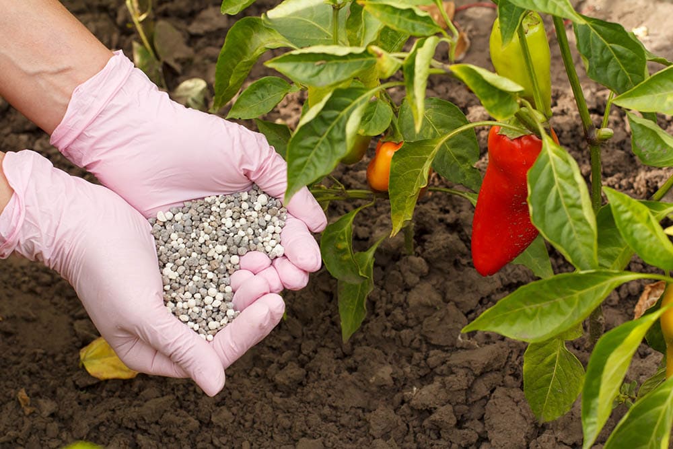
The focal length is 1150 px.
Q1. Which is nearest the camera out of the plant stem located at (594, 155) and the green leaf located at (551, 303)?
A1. the green leaf

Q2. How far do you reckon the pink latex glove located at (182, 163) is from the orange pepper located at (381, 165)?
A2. 0.145 m

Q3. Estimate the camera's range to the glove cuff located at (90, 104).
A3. 0.818 m

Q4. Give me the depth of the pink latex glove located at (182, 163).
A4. 0.811 m

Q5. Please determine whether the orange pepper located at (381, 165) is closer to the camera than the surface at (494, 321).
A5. no

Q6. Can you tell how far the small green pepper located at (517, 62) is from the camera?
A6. 0.713 m

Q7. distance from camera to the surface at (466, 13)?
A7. 1.083 m

